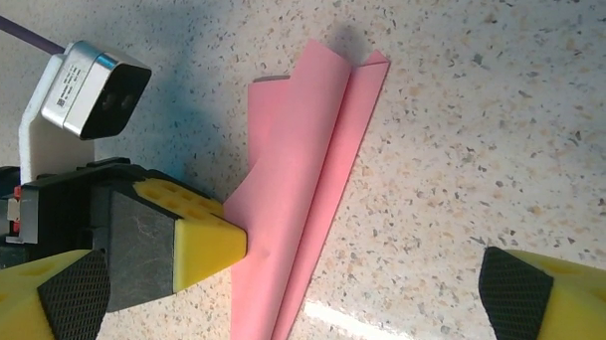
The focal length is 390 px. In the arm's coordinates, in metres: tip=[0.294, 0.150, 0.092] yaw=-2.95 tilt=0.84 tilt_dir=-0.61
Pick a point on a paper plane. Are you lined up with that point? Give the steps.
Paper plane: pixel (303, 172)
Where the gripper would land if lowered vertically: (419, 225)
Gap right in the picture ~ -0.050 m
Gap up in the picture ~ 0.022 m
Picture right, in the arm's axes = (cos(yaw), sin(yaw)) = (cos(-2.95), sin(-2.95)) = (-0.982, -0.190)
Picture up, in the arm's axes = (-sin(yaw), cos(yaw)) = (0.190, -0.982)
Move = gap right * picture right + gap up * picture up = -0.050 * (-0.982, -0.190) + 0.022 * (0.190, -0.982) = (0.053, -0.012) m
Goal = tip + move = (0.294, 0.150) + (0.053, -0.012) = (0.347, 0.138) m
Length of the move = sqrt(0.053**2 + (-0.012)**2) = 0.054 m
Lined up (within 0.02 m)? 0.054 >= 0.02, so no
